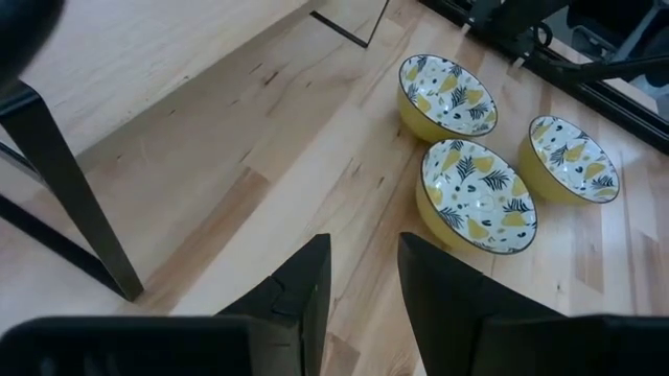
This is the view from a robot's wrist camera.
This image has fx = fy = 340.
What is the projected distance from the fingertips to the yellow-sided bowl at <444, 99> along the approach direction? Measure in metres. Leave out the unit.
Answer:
0.34
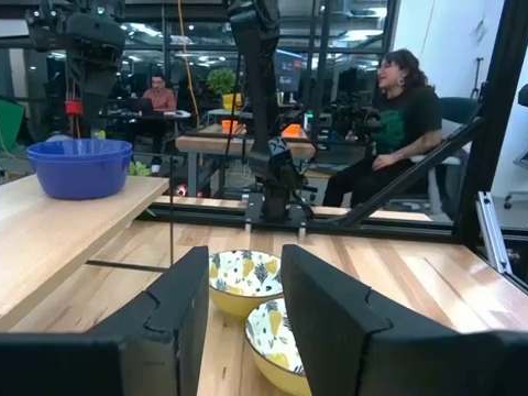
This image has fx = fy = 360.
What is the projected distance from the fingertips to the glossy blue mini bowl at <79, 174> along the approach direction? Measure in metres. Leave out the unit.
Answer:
0.27
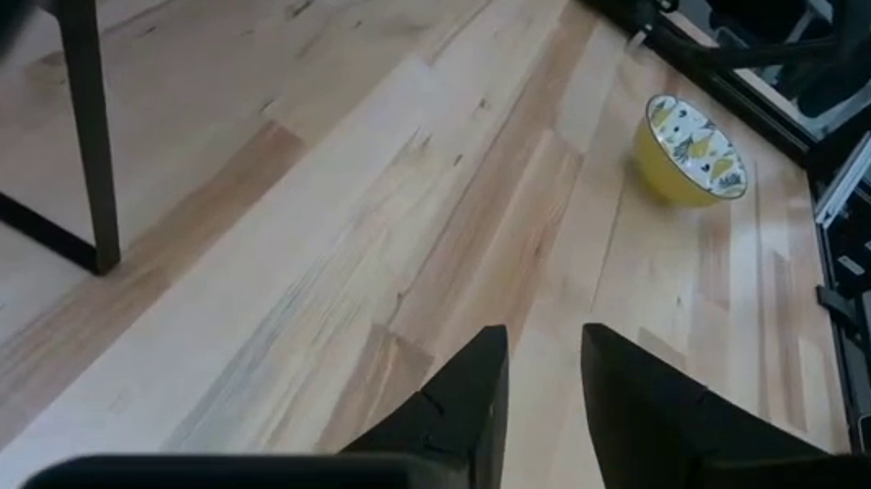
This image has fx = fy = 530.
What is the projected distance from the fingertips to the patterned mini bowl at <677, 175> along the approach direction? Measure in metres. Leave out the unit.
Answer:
0.35
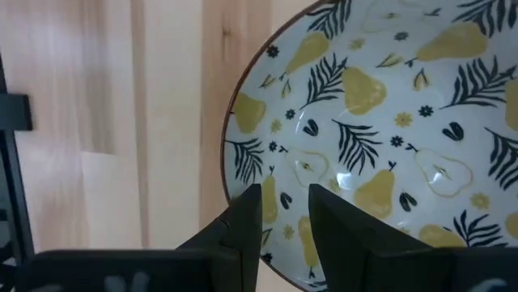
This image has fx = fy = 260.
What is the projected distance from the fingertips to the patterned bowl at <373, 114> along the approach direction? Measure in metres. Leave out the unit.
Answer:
0.04
